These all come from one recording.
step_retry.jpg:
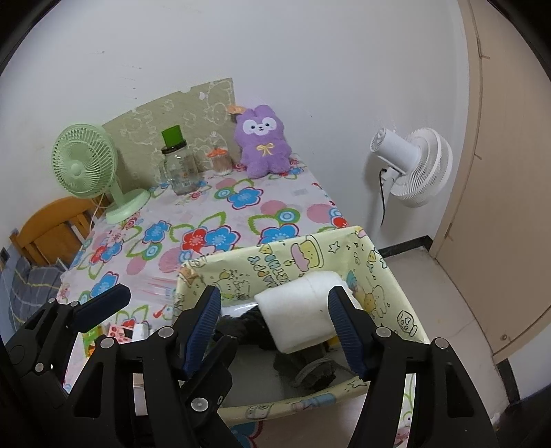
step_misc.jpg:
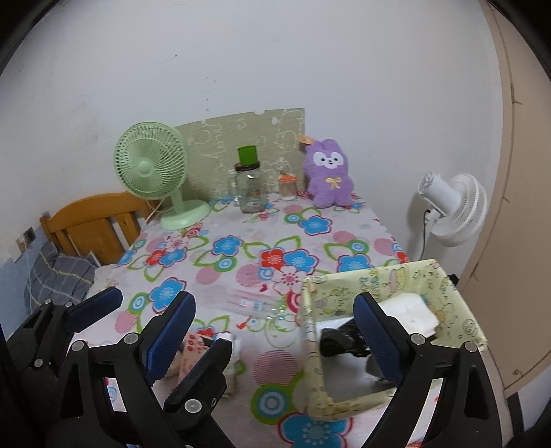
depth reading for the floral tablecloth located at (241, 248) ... 0.47 m
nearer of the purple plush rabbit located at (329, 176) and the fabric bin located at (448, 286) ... The fabric bin
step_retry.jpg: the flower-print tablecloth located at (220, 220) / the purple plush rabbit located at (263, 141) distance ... 0.25 m
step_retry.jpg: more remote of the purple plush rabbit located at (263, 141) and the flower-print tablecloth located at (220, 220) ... The purple plush rabbit
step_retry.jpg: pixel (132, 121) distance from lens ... 0.49 m
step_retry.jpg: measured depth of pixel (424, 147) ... 0.50 m
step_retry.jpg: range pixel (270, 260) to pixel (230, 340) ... 0.13 m
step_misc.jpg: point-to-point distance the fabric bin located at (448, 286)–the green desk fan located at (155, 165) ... 0.60 m
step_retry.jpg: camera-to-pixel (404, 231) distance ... 1.04 m
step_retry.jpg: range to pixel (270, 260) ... 0.22 m
